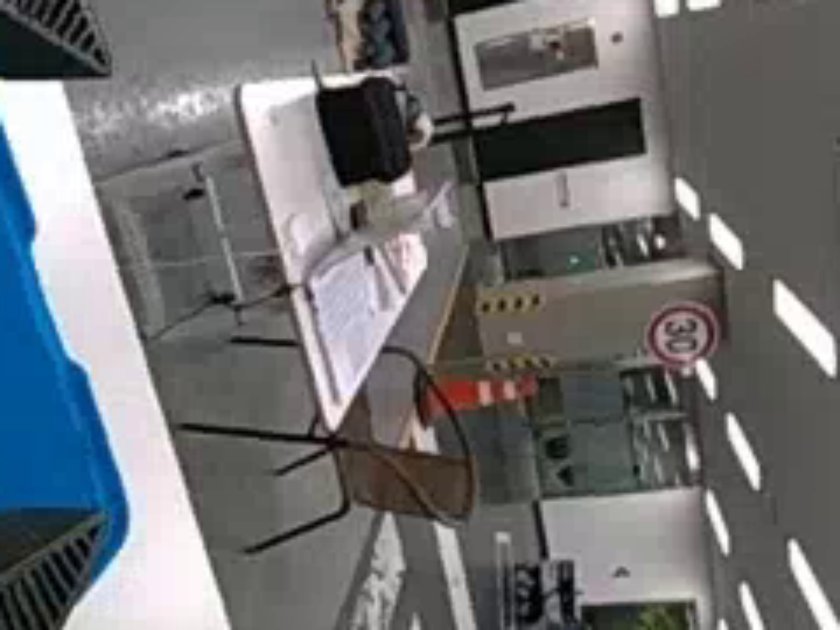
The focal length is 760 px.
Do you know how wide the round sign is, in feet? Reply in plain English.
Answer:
I'd put it at 1.5 ft.
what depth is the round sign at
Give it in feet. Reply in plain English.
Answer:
About 16.2 ft from the camera.
